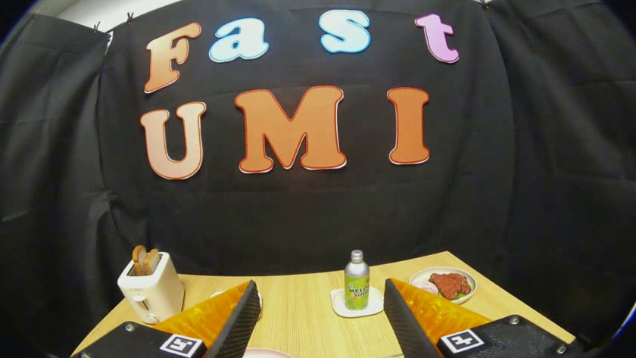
* **the white toaster at (151, 288) / the spot at (463, 160) distance:** 105.4 cm
* **the white coaster depth:** 50.0 cm
* **light wooden table position in the image:** (329, 340)
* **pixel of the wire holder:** not in frame
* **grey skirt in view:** no
